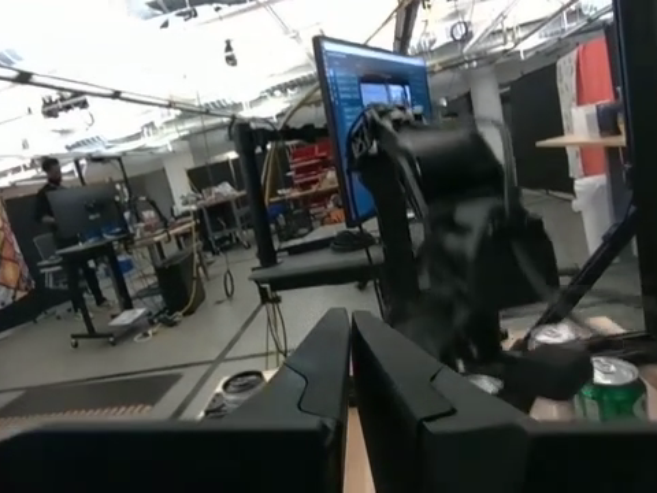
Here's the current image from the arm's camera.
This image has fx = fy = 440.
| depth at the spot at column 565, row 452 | 36 mm |
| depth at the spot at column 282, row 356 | 1358 mm |
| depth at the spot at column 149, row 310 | 4342 mm |
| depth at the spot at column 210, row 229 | 5552 mm |
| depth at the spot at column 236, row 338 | 3466 mm |
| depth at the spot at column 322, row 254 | 1206 mm |
